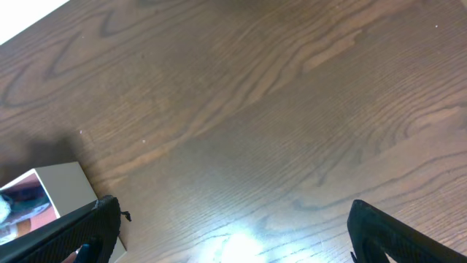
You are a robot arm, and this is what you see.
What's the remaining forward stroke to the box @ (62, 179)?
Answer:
10 inches
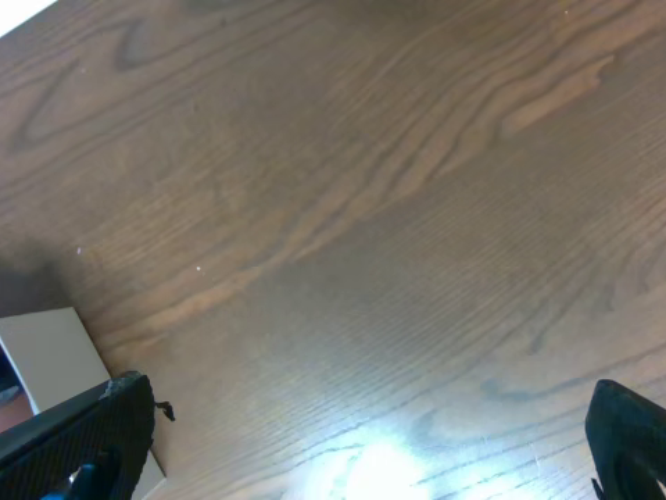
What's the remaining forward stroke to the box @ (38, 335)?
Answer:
10 inches
